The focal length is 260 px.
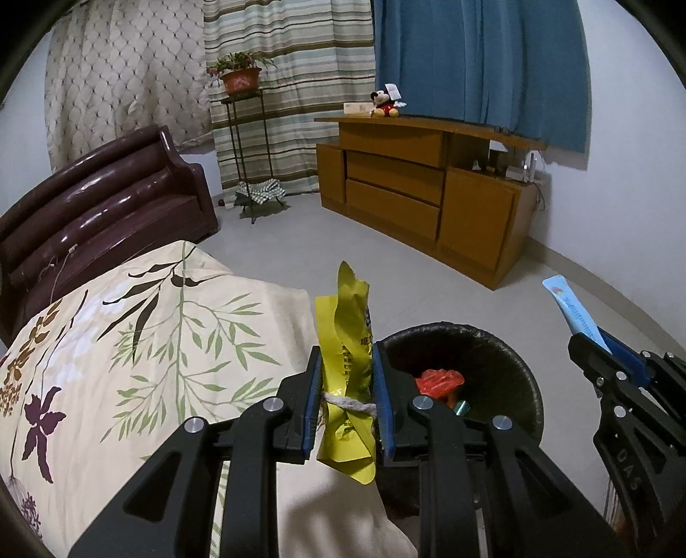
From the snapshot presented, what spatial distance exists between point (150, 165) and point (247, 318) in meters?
2.204

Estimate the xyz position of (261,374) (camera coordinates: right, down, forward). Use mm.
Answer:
(-61, 62, 175)

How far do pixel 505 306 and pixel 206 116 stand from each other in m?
2.548

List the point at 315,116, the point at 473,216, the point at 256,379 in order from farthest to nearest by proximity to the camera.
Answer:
the point at 315,116, the point at 473,216, the point at 256,379

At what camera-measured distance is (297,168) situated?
1992 mm

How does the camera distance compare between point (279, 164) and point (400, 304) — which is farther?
point (279, 164)

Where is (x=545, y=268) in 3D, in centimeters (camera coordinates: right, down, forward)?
(116.9, -11.6, 122.9)

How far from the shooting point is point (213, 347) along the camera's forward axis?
197mm

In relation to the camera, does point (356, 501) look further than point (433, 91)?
No

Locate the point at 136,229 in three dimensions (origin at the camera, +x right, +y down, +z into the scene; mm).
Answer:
(-1290, -360, 1201)

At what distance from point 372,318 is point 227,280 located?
0.818 m

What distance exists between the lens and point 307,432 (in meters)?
0.069

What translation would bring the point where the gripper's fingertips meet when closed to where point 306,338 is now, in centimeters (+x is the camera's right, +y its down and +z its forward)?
(-3.8, 1.2, 11.3)

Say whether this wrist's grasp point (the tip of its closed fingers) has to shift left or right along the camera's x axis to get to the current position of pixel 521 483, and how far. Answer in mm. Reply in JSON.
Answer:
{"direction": "right", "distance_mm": 43}

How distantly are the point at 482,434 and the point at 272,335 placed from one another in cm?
17.7

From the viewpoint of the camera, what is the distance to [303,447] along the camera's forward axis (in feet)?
0.211

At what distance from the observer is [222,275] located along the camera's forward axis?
11.27 inches

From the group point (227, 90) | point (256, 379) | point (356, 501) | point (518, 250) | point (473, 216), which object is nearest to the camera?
point (356, 501)

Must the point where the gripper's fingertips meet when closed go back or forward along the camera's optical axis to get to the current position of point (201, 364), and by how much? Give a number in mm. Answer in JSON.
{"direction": "forward", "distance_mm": 52}

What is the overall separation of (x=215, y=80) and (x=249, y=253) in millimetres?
1594

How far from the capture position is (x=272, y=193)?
1807mm

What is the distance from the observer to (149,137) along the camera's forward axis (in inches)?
55.17

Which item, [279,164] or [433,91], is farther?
[279,164]

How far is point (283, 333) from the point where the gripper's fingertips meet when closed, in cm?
9.9

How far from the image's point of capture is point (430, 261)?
1.317 m

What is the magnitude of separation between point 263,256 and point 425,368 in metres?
1.267

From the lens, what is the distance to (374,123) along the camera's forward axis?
3.678 feet
